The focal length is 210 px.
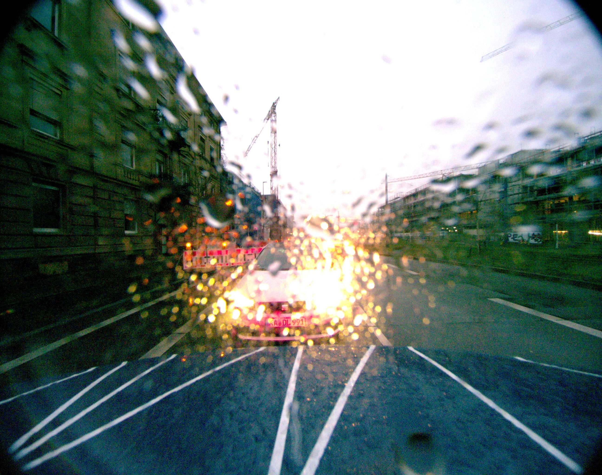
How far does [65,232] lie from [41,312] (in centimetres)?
505

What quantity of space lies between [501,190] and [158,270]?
223 feet

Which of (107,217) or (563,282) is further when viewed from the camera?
(107,217)

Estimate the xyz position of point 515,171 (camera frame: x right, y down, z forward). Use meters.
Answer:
(46.70, -14.99, 46.16)

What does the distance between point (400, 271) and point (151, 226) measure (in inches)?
559

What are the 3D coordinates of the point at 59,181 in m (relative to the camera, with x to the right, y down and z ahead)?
(-9.43, -2.26, 8.22)

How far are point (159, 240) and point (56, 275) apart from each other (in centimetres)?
690

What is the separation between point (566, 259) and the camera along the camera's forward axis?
13.2m

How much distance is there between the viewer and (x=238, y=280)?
11174 mm

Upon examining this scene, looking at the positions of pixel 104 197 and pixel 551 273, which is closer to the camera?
pixel 551 273

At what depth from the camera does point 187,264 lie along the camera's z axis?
10.8m

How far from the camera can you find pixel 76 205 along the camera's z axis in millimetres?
8783

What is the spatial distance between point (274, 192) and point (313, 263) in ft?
112

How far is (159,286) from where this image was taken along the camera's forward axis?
767cm

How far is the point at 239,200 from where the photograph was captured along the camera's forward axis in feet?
80.0

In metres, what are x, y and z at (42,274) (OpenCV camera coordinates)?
(-9.33, 1.24, 7.61)

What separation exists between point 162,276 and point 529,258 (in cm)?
2209

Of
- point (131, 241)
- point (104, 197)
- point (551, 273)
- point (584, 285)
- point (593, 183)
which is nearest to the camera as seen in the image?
point (584, 285)

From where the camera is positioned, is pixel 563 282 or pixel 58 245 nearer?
pixel 563 282

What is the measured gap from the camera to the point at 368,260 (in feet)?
44.5

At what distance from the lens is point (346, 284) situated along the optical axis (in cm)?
713

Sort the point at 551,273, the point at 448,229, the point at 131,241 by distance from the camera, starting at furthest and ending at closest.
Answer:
the point at 448,229
the point at 131,241
the point at 551,273

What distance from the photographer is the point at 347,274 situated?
8944 mm
